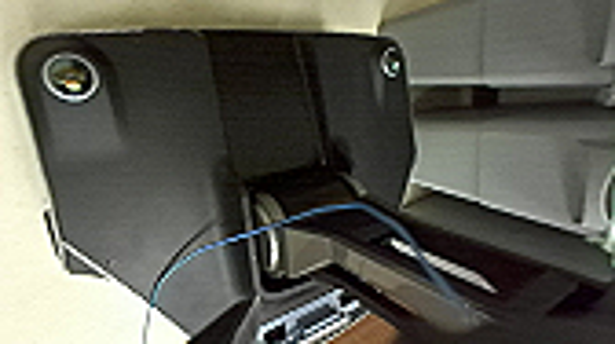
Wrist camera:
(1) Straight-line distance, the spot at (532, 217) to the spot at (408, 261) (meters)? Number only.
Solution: 0.653
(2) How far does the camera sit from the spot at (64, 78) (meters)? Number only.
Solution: 0.383
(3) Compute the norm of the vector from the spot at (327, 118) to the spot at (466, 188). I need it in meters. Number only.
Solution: 0.531
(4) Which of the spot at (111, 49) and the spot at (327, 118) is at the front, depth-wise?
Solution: spot at (111, 49)
